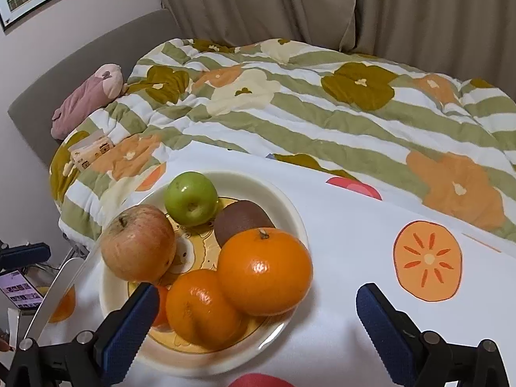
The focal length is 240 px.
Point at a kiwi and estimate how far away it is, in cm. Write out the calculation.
Pixel: (241, 218)
Endpoints: (214, 229), (264, 210)
Span in the image = sqrt((264 - 214)**2 + (229 - 210)**2) = 53 px
True span ~ 4.4 cm
Distance from the camera = focal length * true span / span in the image = 240 * 4.4 / 53 = 19.9 cm
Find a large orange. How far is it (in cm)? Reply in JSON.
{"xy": [265, 272], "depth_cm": 12.7}
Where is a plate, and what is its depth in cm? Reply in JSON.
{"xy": [286, 208], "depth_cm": 20.0}
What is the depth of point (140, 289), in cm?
9.7
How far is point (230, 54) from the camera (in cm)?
101.6
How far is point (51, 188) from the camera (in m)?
0.693
